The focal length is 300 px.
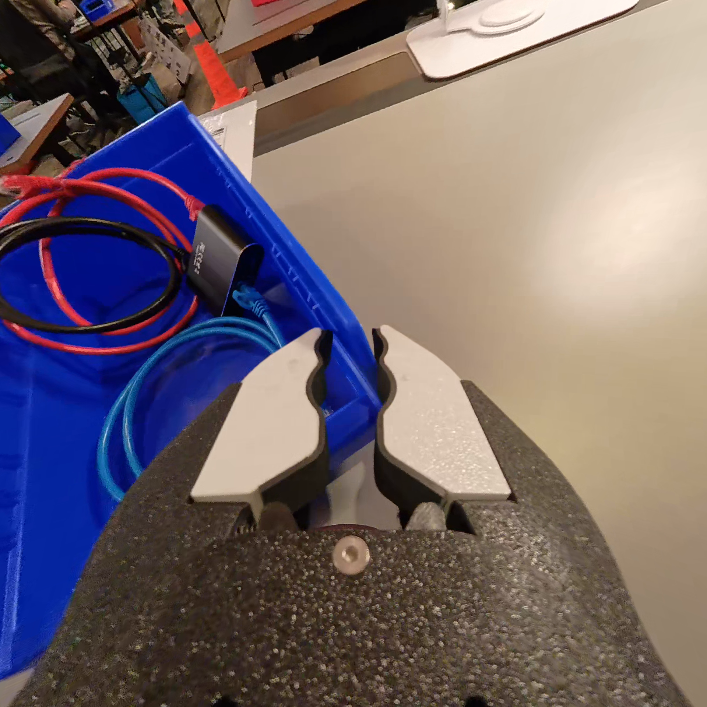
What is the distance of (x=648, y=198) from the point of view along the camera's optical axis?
0.21 meters

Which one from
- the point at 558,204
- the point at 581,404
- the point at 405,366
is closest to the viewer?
the point at 405,366

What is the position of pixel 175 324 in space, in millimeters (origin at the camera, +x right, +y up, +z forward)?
(-147, 24, 245)

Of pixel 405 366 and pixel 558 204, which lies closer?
pixel 405 366

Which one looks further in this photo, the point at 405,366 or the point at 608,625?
the point at 405,366

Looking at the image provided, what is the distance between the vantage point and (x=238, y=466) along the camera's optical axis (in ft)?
0.22

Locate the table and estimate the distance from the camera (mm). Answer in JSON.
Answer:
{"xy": [574, 245], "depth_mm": 206}

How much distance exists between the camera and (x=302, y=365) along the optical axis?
0.330ft

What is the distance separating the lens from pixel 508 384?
0.578ft

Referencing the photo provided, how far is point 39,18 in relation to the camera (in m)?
2.28

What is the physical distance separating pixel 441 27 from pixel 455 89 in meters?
0.16

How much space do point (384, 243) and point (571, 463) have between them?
0.660ft

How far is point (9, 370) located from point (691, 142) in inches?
19.77

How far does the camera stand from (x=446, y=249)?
0.23m

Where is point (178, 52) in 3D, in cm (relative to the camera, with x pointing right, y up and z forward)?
(-169.4, 291.3, 287.0)

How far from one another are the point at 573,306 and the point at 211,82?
3637mm

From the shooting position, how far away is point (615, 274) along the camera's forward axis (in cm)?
18.9

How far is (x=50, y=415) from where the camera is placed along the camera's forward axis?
196mm
